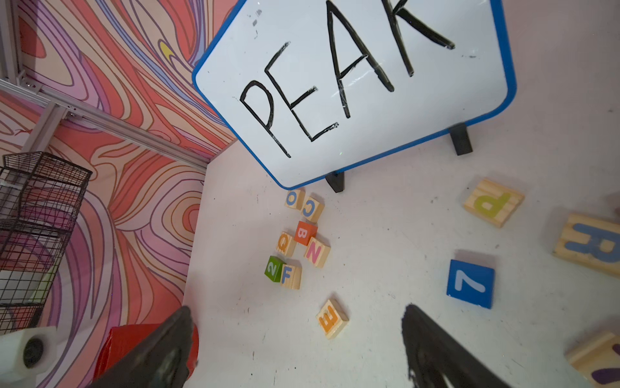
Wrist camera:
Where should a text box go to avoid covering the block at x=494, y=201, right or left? Left
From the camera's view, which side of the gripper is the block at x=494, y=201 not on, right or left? Left
